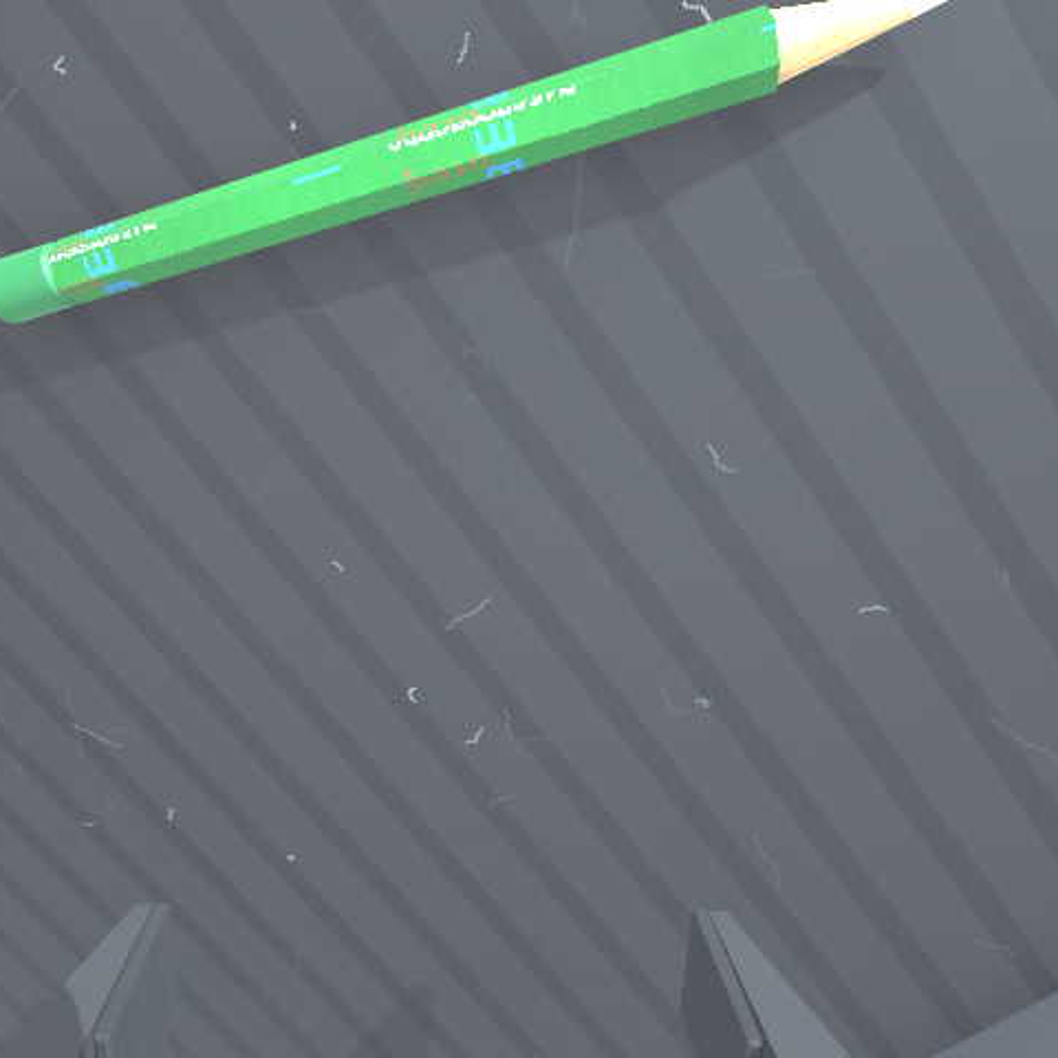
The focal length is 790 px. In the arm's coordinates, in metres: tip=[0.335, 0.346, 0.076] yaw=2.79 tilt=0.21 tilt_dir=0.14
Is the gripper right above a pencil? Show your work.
Pencil: pixel (444, 153)
Spot straight below the gripper: (476, 759)
Error right in the picture ≈ -0.005 m
Error up in the picture ≈ 0.096 m
Picture right, in the arm's axes = (cos(yaw), sin(yaw)) = (cos(2.79), sin(2.79)) = (-0.939, 0.344)
Picture up, in the arm's axes = (-sin(yaw), cos(yaw)) = (-0.344, -0.939)
Move = error right · picture right + error up · picture up = -0.005 · (-0.939, 0.344) + 0.096 · (-0.344, -0.939) = (-0.028, -0.092) m
New position = tip + move = (0.335, 0.346) + (-0.028, -0.092) = (0.307, 0.254) m
Length of the move = √((-0.028)² + (-0.092)²) = 0.096 m
Lined up (within 0.02 m)? 0.096 ≥ 0.02, so no
